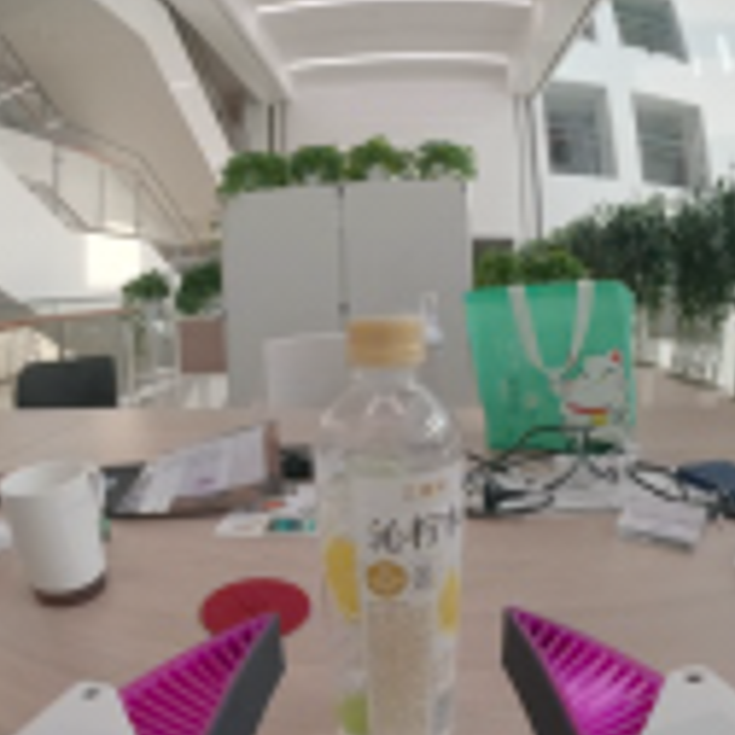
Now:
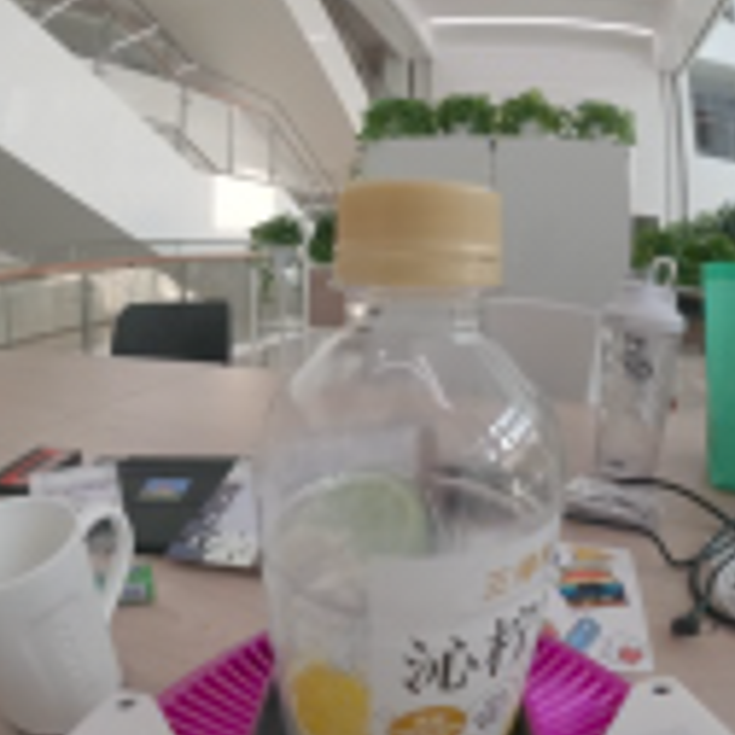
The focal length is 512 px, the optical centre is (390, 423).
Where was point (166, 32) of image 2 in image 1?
[41, 88]
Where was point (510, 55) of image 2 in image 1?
[365, 94]
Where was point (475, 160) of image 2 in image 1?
[325, 206]
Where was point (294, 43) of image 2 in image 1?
[160, 96]
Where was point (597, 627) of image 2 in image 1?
hidden
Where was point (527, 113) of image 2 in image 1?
[373, 159]
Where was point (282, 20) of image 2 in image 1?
[150, 73]
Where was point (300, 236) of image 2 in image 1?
[167, 289]
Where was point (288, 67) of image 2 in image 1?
[154, 120]
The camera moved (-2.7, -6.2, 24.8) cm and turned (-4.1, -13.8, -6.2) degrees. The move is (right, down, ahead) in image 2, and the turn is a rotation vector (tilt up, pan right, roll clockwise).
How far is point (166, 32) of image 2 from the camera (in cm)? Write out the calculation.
In image 1: (41, 88)
Lens distortion: too large to triangulate
Estimated depth ~ 405.0 cm
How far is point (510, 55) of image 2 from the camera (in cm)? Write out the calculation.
In image 1: (365, 94)
Lens distortion: too large to triangulate
Estimated depth ~ 589.8 cm
